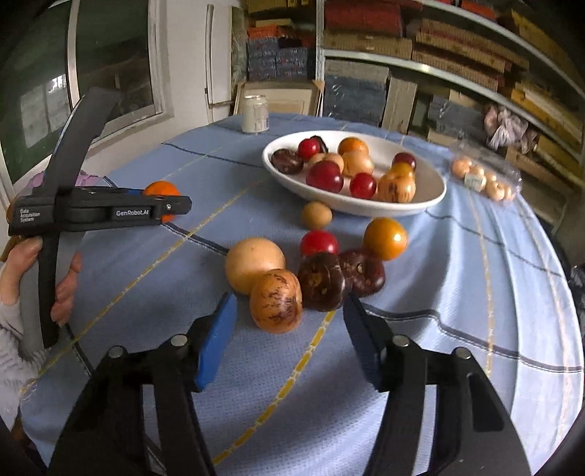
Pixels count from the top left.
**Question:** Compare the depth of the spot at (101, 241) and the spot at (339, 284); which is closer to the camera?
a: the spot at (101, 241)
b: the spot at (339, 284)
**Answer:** b: the spot at (339, 284)

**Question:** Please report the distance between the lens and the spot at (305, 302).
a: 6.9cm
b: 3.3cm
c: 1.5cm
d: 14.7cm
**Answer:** d: 14.7cm

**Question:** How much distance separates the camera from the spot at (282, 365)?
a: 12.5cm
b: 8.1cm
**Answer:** a: 12.5cm

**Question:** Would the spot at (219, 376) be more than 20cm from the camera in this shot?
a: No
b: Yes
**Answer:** a: No

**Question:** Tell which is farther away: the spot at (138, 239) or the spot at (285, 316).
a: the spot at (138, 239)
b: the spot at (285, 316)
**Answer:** a: the spot at (138, 239)

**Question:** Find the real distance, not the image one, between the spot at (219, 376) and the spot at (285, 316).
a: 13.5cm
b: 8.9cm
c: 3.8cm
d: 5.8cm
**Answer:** d: 5.8cm

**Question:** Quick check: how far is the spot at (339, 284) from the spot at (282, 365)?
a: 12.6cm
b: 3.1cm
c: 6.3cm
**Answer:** c: 6.3cm

